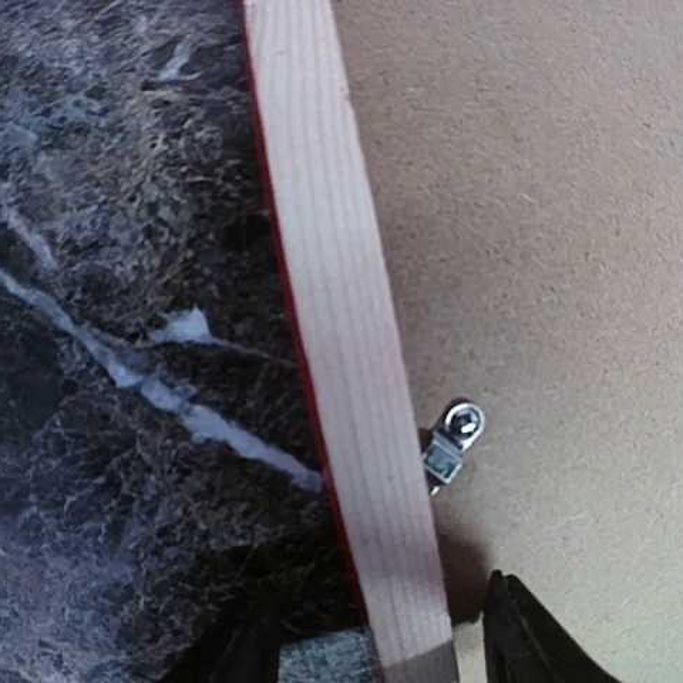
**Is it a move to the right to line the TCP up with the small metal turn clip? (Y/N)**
Y

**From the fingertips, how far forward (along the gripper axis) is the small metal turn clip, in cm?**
Along where the gripper points, the separation between its tips and the small metal turn clip is 1.8cm.

